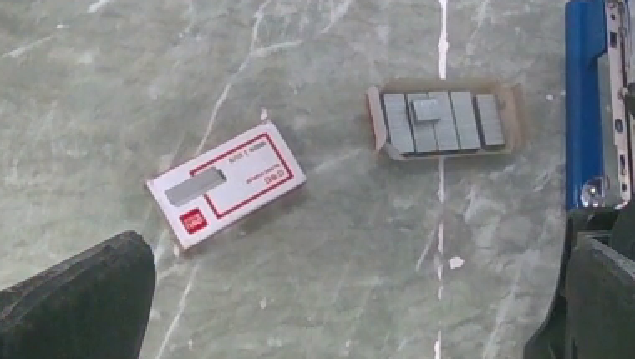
**Question:** How far away does the spot at pixel (346, 4) sit from the point where this was shot? Reply in plain English.
**Answer:** Roughly 412 millimetres from the viewpoint.

**Question:** Is the spot at pixel (49, 216) further back in the scene than the spot at pixel (595, 217)? Answer yes or no.
**Answer:** Yes.

**Question:** i need the depth for the spot at pixel (314, 323)
Reply in plain English.
**Answer:** 362 millimetres.

